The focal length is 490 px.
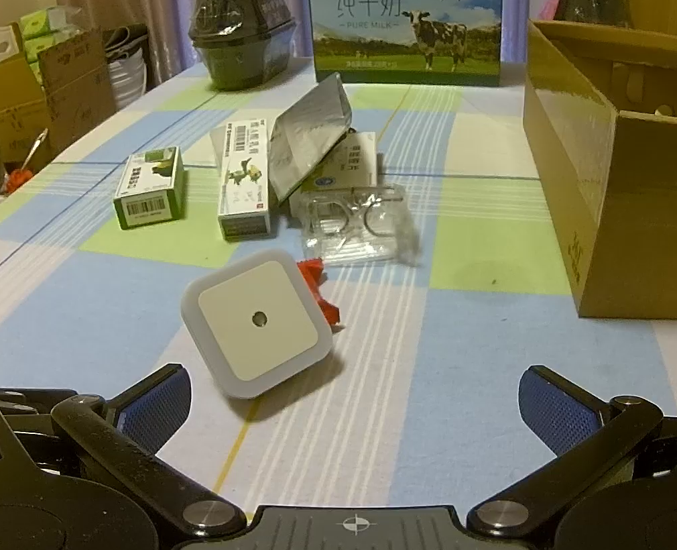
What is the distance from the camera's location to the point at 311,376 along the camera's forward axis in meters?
0.265

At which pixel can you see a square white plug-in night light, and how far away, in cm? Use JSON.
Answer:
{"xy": [257, 321], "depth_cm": 24.5}

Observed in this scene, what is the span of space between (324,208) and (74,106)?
3.992 ft

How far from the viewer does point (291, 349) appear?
0.247 meters

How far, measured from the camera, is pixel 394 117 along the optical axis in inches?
22.68

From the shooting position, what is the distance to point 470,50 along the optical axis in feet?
2.072

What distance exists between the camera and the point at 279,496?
0.206 m

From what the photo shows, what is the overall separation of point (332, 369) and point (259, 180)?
0.185m

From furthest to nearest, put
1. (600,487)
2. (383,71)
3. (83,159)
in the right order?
1. (383,71)
2. (83,159)
3. (600,487)

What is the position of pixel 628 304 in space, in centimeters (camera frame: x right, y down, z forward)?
(17.4, 2.0, 26.8)

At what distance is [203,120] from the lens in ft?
2.046

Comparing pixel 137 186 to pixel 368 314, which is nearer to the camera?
pixel 368 314

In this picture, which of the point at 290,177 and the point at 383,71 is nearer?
the point at 290,177

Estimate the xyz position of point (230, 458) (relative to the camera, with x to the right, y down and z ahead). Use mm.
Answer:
(-51, 87, 223)

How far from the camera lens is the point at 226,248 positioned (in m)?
0.376

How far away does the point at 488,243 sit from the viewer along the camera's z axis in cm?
35.7

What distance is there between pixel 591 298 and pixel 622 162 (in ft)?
0.290

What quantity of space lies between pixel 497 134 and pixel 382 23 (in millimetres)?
253
